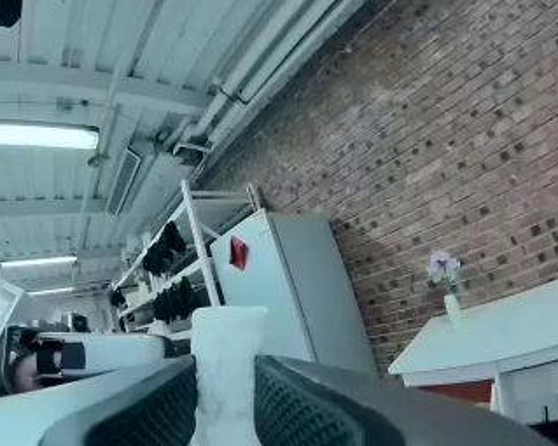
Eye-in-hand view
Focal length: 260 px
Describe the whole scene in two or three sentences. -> The view is tilted, looking past a gripper's dark ridged jaws and the pale object between them. Behind it are a tall pale cabinet with a red item on it, a white rack with dark items, and a brick wall. Lights and pipes run along the white ceiling, and flowers in a white vase stand on a white surface at the right.
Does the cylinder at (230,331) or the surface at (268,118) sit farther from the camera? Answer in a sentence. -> It would be the surface at (268,118).
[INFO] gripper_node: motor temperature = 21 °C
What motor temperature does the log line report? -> 21 °C
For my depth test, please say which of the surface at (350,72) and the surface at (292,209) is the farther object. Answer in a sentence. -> The surface at (292,209), it's more distant.
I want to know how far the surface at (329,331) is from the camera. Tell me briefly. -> Close to 1.35 metres.
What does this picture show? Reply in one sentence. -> A gripper with dark ridged jaws holds a whitish object in a room with a brick wall and a white beamed ceiling.
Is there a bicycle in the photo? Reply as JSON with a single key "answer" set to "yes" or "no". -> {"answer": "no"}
